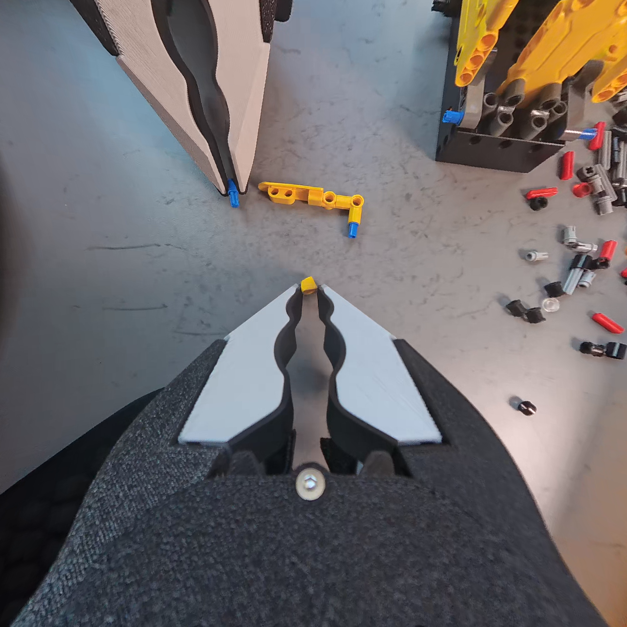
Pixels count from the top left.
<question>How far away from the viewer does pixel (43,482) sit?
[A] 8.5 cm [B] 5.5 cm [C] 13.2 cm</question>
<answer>C</answer>
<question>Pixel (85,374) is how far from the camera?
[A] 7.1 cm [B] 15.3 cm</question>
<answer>B</answer>
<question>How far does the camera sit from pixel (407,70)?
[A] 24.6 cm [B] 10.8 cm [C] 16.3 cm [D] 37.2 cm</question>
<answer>C</answer>
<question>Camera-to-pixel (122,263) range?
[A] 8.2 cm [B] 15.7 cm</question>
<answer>B</answer>
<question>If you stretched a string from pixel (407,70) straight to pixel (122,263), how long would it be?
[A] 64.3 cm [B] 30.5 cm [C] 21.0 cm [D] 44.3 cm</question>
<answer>C</answer>
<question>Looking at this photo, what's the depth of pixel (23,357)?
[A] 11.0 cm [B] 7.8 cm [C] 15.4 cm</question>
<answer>C</answer>
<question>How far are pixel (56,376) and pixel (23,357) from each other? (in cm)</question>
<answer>2.3 cm</answer>
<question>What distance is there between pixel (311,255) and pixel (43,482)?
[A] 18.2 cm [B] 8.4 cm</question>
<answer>A</answer>
